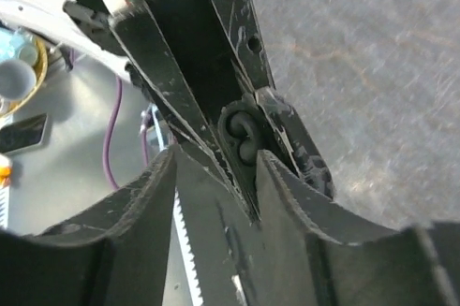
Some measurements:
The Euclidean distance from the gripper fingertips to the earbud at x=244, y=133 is 0.037 m.
